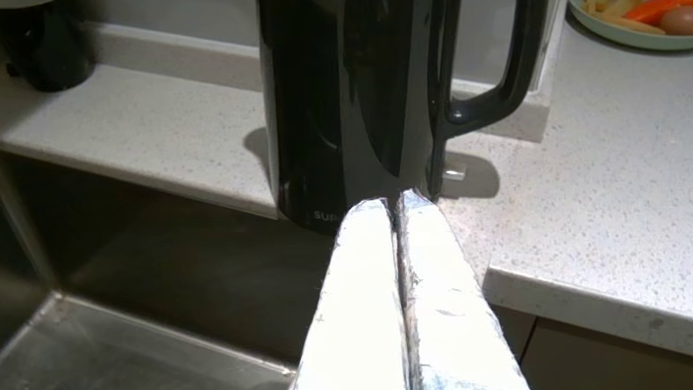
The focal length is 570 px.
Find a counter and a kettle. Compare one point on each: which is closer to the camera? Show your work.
Counter: at (655, 186), depth ≈ 49.6 cm
Kettle: at (347, 73), depth ≈ 36.0 cm
Compare the depths: 36.0 < 49.6
Closer to the camera: kettle
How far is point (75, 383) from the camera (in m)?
0.61
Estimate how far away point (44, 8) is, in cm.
55.0
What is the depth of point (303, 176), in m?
0.42
